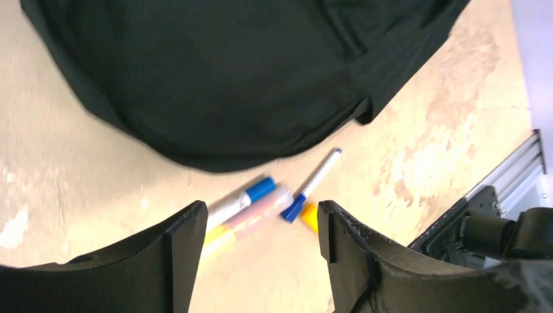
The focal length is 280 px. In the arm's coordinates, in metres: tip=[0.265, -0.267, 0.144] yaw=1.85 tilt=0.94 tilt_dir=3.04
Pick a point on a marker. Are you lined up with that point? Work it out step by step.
Marker: at (289, 214)
Spot straight below the gripper: (208, 187)
Offset right in the picture: about 0.083 m
Offset up in the picture: about -0.032 m
Picture right, in the arm's axes = (cos(yaw), sin(yaw)) = (cos(1.85), sin(1.85)) = (-0.276, 0.961)
Picture up, in the arm's axes = (-sin(yaw), cos(yaw)) = (-0.961, -0.276)
Move = offset right * picture right + offset up * picture up = 0.083 * (-0.276, 0.961) + (-0.032) * (-0.961, -0.276) = (0.008, 0.089) m
Target = tip + move = (0.265, -0.267) + (0.008, 0.089) = (0.273, -0.178) m
Distance to move = sqrt(0.008^2 + 0.089^2) = 0.089 m
Lined up (within 0.02 m)? 0.089 >= 0.02, so no
